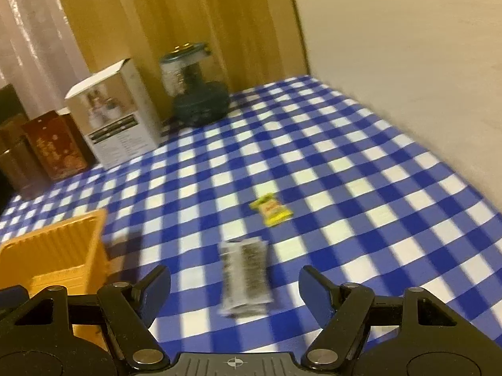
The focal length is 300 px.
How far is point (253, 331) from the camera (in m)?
0.247
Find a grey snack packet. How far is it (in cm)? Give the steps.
Location: (246, 282)
Edges: (222, 278), (267, 276)
Size in pixels = sqrt((267 - 222)^2 + (278 - 276)^2) = 45 px
True size: about 4.3 cm
Depth = focal length * true size / size in pixels = 300 * 4.3 / 45 = 28.7 cm
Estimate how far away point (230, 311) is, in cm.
25.7
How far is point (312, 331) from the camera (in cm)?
23.0
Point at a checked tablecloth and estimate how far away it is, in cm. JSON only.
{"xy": [375, 179], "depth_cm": 34.9}
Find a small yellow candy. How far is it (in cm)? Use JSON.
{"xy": [271, 208], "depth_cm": 35.6}
